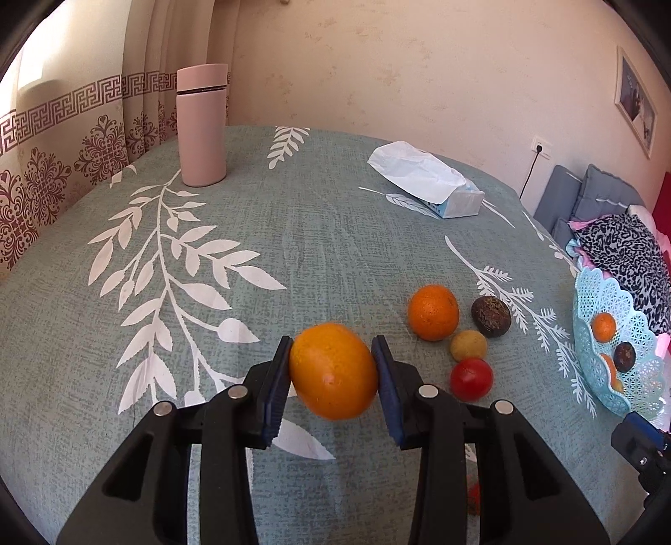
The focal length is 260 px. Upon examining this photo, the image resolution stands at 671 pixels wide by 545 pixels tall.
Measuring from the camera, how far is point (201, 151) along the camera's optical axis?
260 mm

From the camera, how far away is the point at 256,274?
0.630 ft

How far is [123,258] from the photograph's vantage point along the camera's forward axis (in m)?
0.175

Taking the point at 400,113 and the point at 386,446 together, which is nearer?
the point at 386,446

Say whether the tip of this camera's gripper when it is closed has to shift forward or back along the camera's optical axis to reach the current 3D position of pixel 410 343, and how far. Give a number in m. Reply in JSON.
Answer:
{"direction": "forward", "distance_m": 0.039}

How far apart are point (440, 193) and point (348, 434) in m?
0.269

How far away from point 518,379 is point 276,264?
0.219 meters

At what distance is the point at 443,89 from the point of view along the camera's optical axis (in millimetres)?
787

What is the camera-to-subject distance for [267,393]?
77 millimetres

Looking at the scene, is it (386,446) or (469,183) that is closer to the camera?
(386,446)

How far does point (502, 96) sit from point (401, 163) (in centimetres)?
108.0

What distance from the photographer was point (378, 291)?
0.201 metres

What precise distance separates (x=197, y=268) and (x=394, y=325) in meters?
0.158

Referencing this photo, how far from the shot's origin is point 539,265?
0.923 ft

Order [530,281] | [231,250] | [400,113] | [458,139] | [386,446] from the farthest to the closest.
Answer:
[458,139] > [400,113] > [530,281] > [231,250] > [386,446]

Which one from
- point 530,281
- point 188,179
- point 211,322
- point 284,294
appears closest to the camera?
point 211,322

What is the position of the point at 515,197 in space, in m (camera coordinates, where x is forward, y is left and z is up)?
(0.444, -0.402, 0.175)

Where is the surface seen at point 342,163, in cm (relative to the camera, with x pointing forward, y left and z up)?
(37.7, -1.6, 17.8)

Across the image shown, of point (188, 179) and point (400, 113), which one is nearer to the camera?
point (188, 179)

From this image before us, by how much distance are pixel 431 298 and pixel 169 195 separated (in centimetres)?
29.6

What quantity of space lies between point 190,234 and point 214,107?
6.34 inches

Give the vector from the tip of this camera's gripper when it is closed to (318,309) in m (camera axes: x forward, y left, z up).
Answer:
(0.049, 0.009, 0.012)

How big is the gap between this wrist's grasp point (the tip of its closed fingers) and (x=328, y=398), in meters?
0.039

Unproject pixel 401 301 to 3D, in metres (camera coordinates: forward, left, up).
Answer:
(0.197, -0.054, -0.019)

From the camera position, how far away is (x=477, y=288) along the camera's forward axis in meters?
0.224

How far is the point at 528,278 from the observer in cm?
25.6

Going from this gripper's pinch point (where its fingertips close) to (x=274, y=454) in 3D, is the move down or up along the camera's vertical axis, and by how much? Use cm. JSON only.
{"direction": "down", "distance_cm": 5.5}
